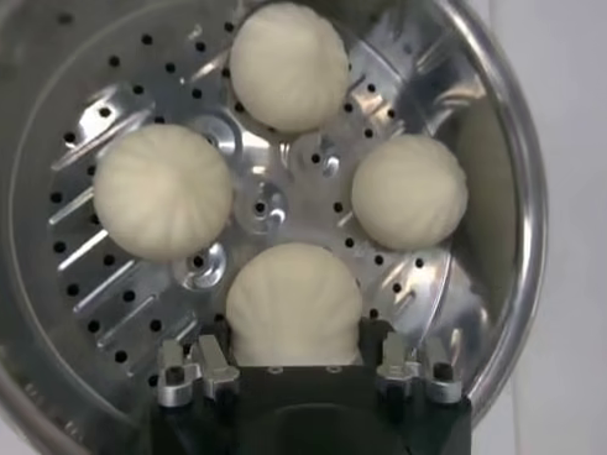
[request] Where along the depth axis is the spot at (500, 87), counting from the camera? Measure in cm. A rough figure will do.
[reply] Depth: 24 cm.
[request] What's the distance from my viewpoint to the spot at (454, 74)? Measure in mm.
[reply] 255 mm.
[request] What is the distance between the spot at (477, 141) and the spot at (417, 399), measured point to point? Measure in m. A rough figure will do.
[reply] About 0.16 m, straight-line.
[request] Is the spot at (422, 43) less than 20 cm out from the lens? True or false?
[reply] False.
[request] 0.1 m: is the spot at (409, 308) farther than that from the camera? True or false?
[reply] True.
